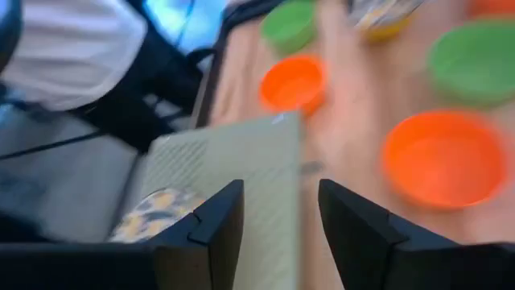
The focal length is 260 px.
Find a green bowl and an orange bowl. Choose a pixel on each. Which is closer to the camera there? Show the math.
Green bowl: at (471, 63), depth ≈ 35.7 cm
Orange bowl: at (444, 157), depth ≈ 31.9 cm
Comparison: 31.9 < 35.7
Closer: orange bowl
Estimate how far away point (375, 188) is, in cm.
34.1
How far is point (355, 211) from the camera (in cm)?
7.6
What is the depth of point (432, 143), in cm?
33.2
